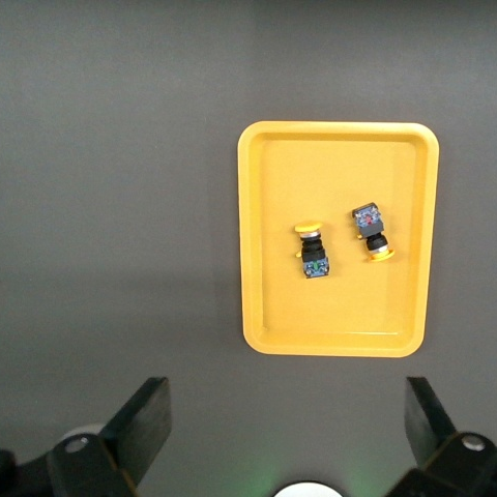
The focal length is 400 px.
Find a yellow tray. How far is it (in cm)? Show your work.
Pixel: (316, 171)
Endpoints: (335, 356), (339, 123)
Span in pixels = sqrt((339 - 335)**2 + (356 - 123)**2) = 233 px
True span ~ 33.4 cm
Depth = focal length * true span / span in pixels = 400 * 33.4 / 233 = 57.3 cm
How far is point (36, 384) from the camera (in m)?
0.67
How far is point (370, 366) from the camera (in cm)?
63.0
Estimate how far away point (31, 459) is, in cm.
70.0
